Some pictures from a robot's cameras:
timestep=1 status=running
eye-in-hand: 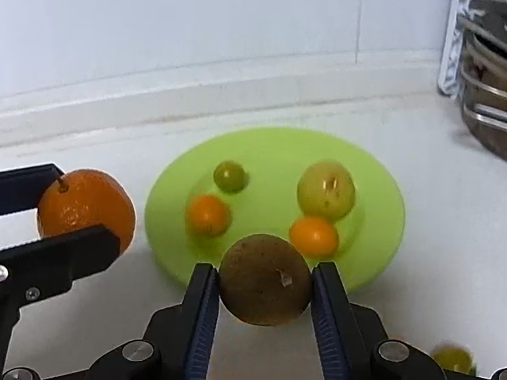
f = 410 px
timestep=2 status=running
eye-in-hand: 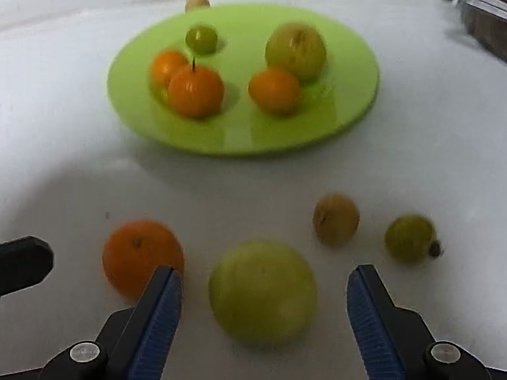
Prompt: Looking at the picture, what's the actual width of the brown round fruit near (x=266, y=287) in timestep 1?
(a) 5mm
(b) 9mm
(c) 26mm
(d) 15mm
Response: (c)

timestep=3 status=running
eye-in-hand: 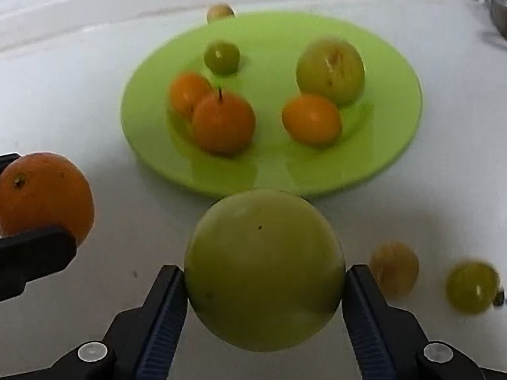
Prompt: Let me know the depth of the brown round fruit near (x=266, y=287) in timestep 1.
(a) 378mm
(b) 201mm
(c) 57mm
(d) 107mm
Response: (d)

